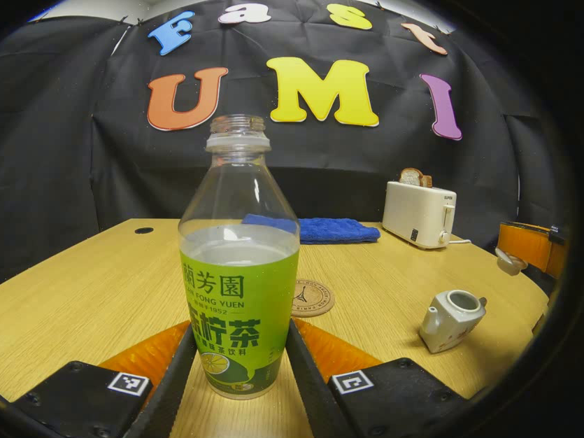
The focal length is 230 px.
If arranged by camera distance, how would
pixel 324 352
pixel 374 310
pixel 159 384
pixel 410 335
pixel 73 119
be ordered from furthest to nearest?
pixel 73 119 > pixel 374 310 > pixel 410 335 > pixel 324 352 > pixel 159 384

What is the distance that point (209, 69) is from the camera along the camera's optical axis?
55.4cm

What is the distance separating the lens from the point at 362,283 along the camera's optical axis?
302 mm

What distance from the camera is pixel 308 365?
0.282ft

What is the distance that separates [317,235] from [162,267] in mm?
304

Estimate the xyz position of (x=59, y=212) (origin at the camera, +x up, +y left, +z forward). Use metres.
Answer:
(0.046, 0.740, 0.431)

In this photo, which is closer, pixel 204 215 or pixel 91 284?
pixel 204 215

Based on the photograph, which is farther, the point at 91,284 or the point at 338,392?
the point at 91,284

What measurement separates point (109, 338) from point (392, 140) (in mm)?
808

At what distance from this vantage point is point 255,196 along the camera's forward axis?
94 mm

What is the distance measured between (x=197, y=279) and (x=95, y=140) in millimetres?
849

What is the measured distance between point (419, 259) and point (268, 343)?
400 millimetres

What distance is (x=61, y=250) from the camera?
438 mm

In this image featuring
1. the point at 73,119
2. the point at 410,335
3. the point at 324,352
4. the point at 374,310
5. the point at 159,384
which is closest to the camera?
the point at 159,384

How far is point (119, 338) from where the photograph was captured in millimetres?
137

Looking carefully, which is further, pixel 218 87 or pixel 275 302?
pixel 218 87

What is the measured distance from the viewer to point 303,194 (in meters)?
0.623

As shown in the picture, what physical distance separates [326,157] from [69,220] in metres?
0.864

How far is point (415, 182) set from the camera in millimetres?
503

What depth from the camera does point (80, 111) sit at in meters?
0.438

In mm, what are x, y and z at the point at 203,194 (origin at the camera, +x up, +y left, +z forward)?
(13, 39, 94)

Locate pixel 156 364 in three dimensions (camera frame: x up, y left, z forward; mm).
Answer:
(-80, 61, 71)

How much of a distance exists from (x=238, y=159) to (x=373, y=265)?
339mm
